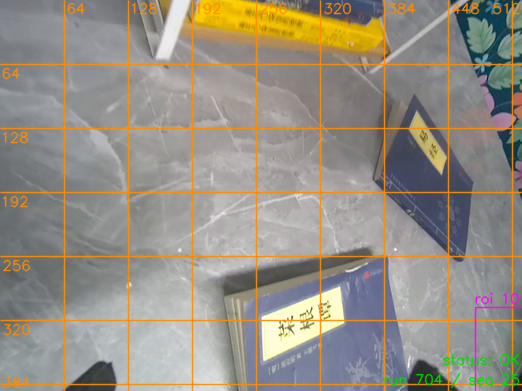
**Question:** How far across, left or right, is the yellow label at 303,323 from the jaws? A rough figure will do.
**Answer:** 35 millimetres right

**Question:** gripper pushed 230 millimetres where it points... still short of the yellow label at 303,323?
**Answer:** No

